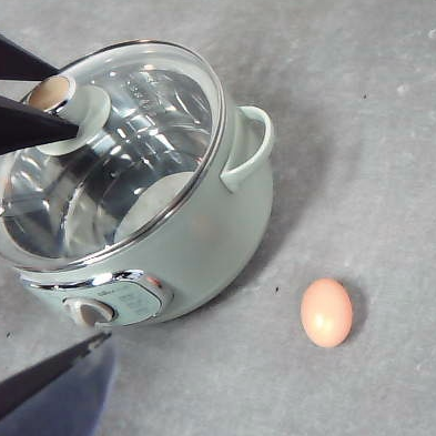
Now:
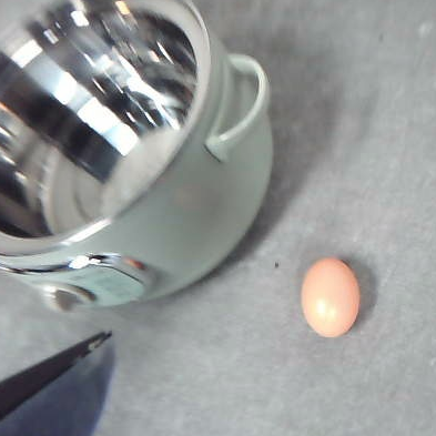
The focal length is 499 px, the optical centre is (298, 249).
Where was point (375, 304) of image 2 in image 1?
[366, 319]
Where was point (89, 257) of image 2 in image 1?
[113, 274]
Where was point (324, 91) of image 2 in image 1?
[317, 140]
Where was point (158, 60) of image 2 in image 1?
[176, 112]
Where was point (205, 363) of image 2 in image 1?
[212, 378]
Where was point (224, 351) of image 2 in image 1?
[230, 366]
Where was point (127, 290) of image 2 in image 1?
[145, 306]
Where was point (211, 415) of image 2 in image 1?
[218, 425]
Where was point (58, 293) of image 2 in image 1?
[83, 308]
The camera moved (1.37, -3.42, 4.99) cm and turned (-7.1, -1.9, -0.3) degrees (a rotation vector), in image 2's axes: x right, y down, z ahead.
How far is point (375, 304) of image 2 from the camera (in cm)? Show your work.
Same point in image 1: (366, 319)
Lens distortion: small
With the camera's turn undone = (366, 319) rotated by (7.1, 1.9, 0.3) degrees = (382, 257)
Parallax in y = 257 - 304 = -47 px
Pixels from centre = 257 - 249 = 8 px
Depth = (focal length * move down - pixels from centre * move ahead) / parallax = (499 * (-3.42) - 8 * 4.99) / (-47) = (-1706.58 - 39.92) / (-47) = -1746.5 / (-47) = 37.2 cm
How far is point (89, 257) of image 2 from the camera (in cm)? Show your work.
Same point in image 1: (113, 274)
Lens distortion: small
With the camera's turn undone = (113, 274) rotated by (7.1, 1.9, 0.3) degrees = (131, 211)
Parallax in y = 211 - 257 = -46 px
Pixels from centre = 211 - 249 = -38 px
Depth = (focal length * move down - pixels from centre * move ahead) / parallax = (499 * (-3.42) - (-38) * 4.99) / (-46) = (-1706.58 - (-189.62)) / (-46) = -1516.96 / (-46) = 33.0 cm
